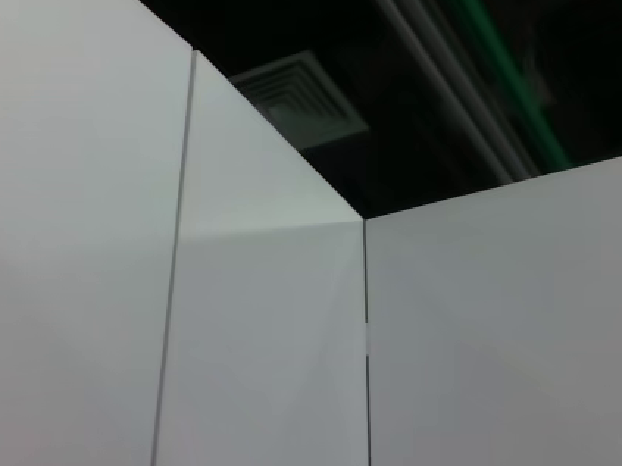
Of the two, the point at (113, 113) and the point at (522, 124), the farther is the point at (522, 124).
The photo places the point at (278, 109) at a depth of 3.35 meters.
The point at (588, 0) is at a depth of 3.31 meters.
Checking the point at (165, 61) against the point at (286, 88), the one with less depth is the point at (165, 61).
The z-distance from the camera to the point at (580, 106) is 3.77 meters.
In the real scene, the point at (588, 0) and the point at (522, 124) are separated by 0.49 meters, point to point.
